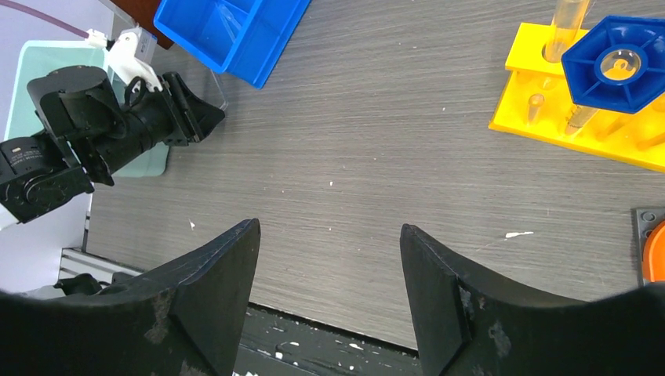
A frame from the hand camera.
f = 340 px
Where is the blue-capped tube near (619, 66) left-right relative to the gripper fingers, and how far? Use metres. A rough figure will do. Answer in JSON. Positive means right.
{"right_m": 0.16}
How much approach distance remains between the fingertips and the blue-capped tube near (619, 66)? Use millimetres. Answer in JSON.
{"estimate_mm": 90}
